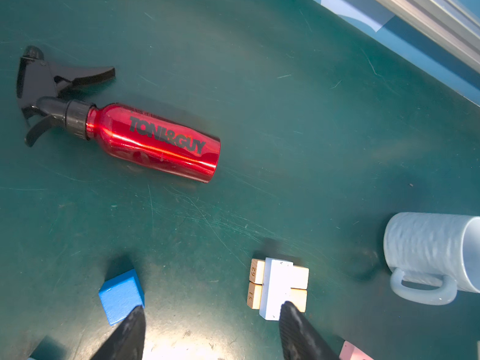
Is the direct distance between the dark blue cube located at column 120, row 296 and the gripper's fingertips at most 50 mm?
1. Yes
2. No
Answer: 2
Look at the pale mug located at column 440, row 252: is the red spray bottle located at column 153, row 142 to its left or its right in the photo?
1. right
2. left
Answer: 2
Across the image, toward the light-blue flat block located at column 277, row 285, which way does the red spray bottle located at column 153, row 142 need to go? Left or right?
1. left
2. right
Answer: 2
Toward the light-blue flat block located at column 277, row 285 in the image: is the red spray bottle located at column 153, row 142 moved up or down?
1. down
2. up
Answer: 1
